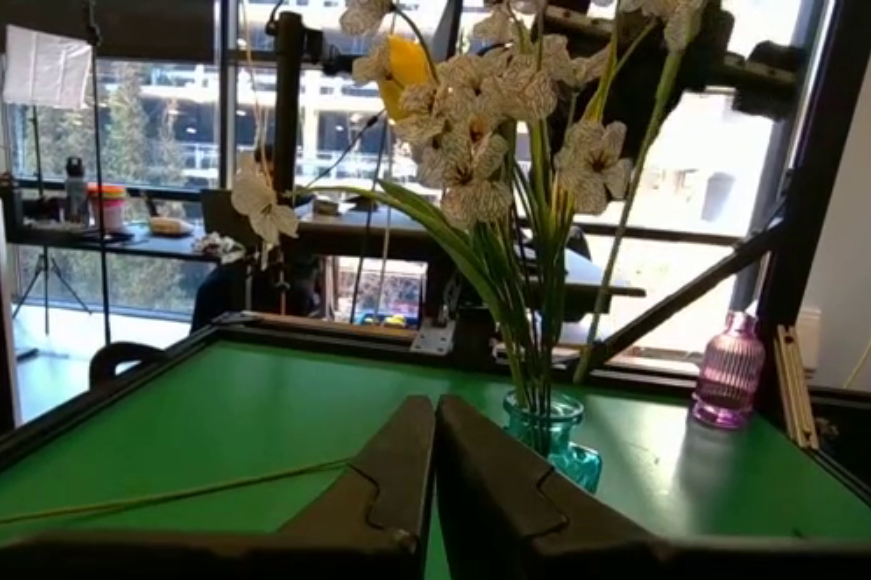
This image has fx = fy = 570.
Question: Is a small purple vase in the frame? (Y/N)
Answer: Y

